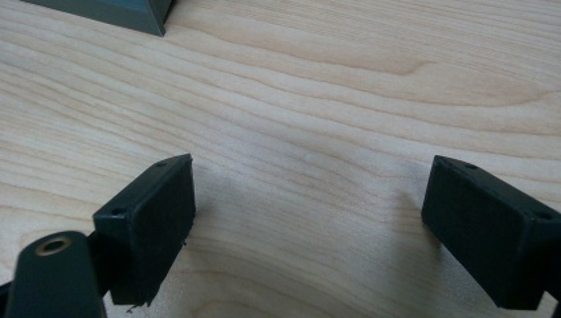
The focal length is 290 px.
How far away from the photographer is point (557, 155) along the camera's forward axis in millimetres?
112

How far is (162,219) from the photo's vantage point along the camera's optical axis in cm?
7.0

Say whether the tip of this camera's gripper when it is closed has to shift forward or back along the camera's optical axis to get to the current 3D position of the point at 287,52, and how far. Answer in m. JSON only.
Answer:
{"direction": "forward", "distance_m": 0.027}

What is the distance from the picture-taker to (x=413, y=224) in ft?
0.33

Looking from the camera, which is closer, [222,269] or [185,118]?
[222,269]

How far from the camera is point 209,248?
97 millimetres

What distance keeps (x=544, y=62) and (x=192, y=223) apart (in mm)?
172

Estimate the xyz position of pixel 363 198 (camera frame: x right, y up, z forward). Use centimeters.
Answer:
(3.0, -1.4, 10.5)

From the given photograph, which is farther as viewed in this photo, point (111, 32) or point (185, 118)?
point (111, 32)

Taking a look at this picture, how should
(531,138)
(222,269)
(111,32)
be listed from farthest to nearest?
(111,32)
(531,138)
(222,269)

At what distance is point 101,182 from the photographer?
4.28 inches

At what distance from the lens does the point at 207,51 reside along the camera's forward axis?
140 mm

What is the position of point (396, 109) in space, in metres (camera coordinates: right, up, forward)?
(0.050, 0.021, 0.123)

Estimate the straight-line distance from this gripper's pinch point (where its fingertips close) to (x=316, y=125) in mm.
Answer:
23

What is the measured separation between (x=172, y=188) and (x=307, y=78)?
82 millimetres

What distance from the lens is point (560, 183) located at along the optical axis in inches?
4.20

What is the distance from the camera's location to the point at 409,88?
0.13 meters

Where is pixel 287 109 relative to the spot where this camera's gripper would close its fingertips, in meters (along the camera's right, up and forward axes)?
(-0.006, 0.028, 0.011)

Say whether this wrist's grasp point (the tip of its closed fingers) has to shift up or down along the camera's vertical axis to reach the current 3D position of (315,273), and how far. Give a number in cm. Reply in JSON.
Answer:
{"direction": "down", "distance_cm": 3.1}

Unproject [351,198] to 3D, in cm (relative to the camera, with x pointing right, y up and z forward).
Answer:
(2.6, -1.4, 10.5)

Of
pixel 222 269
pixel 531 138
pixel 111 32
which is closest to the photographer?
pixel 222 269

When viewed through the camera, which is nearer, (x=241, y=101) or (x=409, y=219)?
(x=409, y=219)

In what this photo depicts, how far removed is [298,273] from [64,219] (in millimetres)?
85

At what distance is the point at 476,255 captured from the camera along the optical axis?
7.0 cm

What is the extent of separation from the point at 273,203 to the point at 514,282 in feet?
0.23

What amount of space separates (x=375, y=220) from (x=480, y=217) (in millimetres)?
37

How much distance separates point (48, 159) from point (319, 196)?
0.11m
